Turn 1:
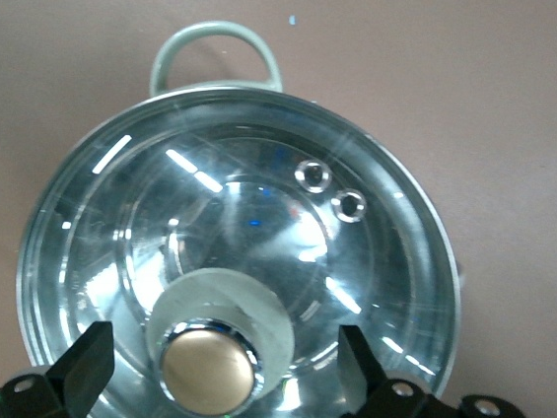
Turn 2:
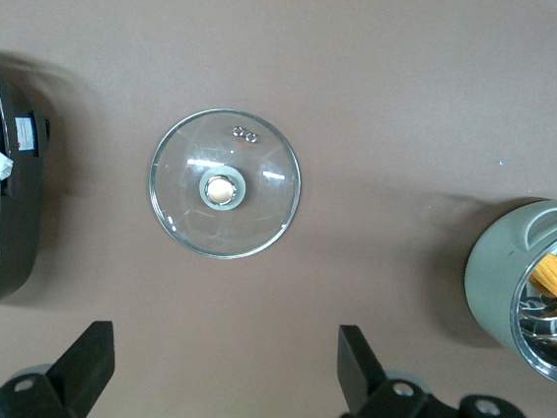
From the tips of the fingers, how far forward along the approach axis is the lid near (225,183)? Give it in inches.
15.9

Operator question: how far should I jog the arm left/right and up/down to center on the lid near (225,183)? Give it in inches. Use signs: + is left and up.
+1.1, +2.1

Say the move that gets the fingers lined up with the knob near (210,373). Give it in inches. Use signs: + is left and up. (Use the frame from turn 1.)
+0.2, +0.0

